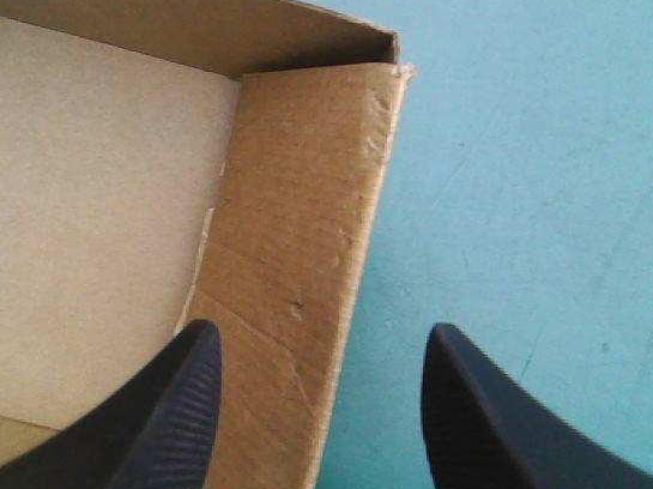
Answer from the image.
What is the distance between the camera and pixel (430, 38), in millimeters? Number only.
276

How far is pixel (153, 62) from where the picture was taken, in millimeters? Number only.
267

What's the distance from my viewpoint to pixel (177, 272), in millimeters? Number only.
272

At what distance from the camera does pixel (639, 439) appear, in millimeters? Number only.
289

Depth to pixel (532, 0), please. In millimeters, please. Number only.
278

How far does pixel (25, 160) lie from the point of view of this shot, in millimeters? Number only.
266

